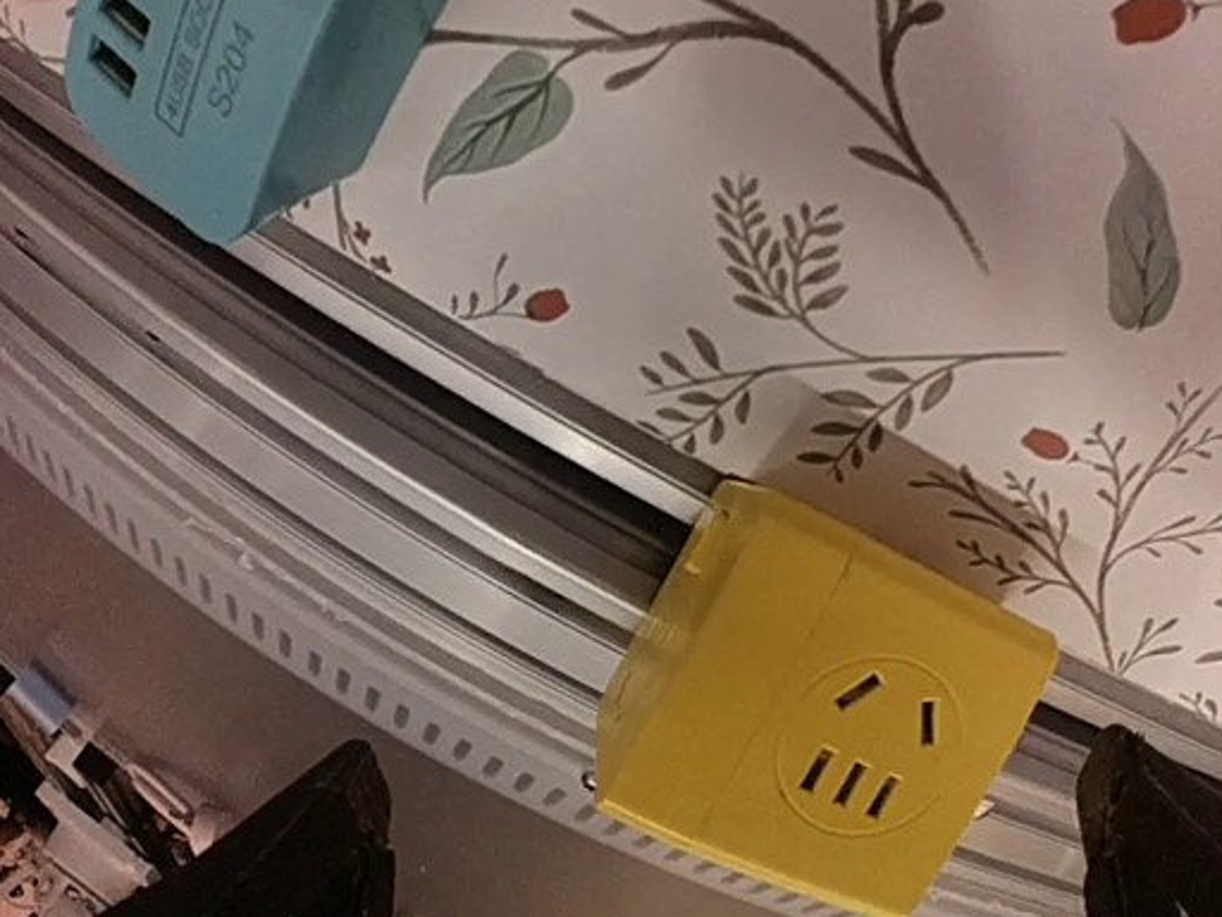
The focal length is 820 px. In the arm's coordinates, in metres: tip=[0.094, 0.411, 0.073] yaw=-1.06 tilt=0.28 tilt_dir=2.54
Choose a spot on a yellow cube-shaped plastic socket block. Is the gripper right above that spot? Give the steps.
Yellow cube-shaped plastic socket block: at (819, 705)
Going straight down, the gripper lands at: (780, 625)
Error right in the picture ≈ 0.007 m
Error up in the picture ≈ -0.012 m
Picture right, in the arm's axes = (cos(yaw), sin(yaw)) = (cos(-1.06), sin(-1.06)) = (0.489, -0.872)
Picture up, in the arm's axes = (-sin(yaw), cos(yaw)) = (0.872, 0.489)
Move = error right · picture right + error up · picture up = 0.007 · (0.489, -0.872) + (-0.012) · (0.872, 0.489) = (-0.007, -0.012) m
New position = tip + move = (0.094, 0.411) + (-0.007, -0.012) = (0.087, 0.399) m
Distance to move = √((-0.007)² + (-0.012)²) = 0.014 m
Lined up (within 0.02 m)? 0.014 < 0.02, so yes
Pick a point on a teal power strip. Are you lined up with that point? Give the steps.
Teal power strip: at (235, 77)
Going straight down, the gripper lands at: (780, 625)
Error right in the picture ≈ -0.075 m
Error up in the picture ≈ 0.081 m
Picture right, in the arm's axes = (cos(yaw), sin(yaw)) = (cos(-1.06), sin(-1.06)) = (0.489, -0.872)
Picture up, in the arm's axes = (-sin(yaw), cos(yaw)) = (0.872, 0.489)
Move = error right · picture right + error up · picture up = -0.075 · (0.489, -0.872) + 0.081 · (0.872, 0.489) = (0.034, 0.105) m
New position = tip + move = (0.094, 0.411) + (0.034, 0.105) = (0.128, 0.516) m
Distance to move = √(0.034² + 0.105²) = 0.110 m
Lined up (within 0.02 m)? 0.110 ≥ 0.02, so no
